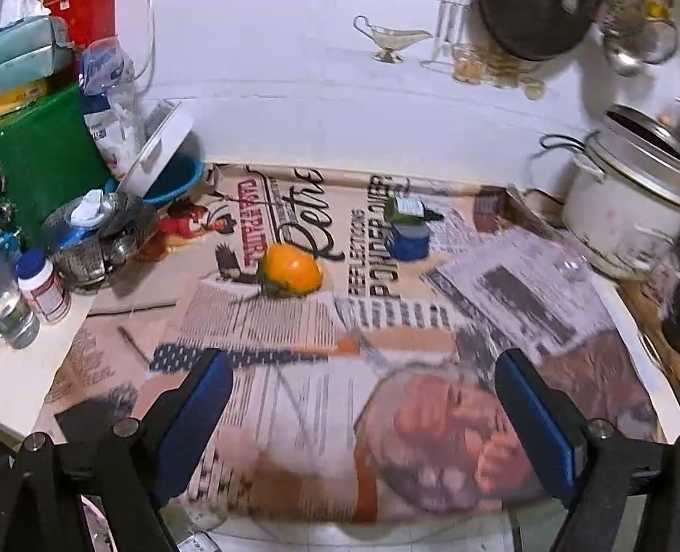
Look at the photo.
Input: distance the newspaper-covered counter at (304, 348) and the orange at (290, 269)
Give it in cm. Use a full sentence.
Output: The newspaper-covered counter at (304, 348) and the orange at (290, 269) are 9.8 centimetres apart.
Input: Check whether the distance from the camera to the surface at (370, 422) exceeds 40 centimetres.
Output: nope
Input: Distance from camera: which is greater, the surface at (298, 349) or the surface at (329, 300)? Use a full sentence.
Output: Of the two, the surface at (298, 349) and the surface at (329, 300), the farther is the surface at (329, 300).
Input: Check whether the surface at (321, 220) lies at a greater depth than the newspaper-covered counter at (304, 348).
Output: yep
